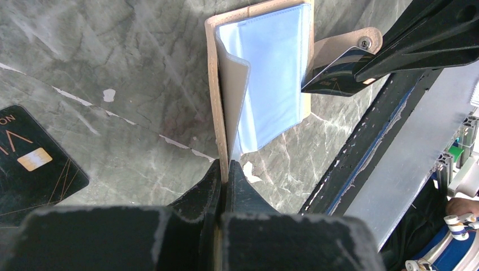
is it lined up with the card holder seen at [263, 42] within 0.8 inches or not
Nope
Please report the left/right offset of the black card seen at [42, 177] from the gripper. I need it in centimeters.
Left by 9.4 centimeters
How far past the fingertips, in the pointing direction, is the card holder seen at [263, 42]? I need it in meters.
Approx. 0.069 meters
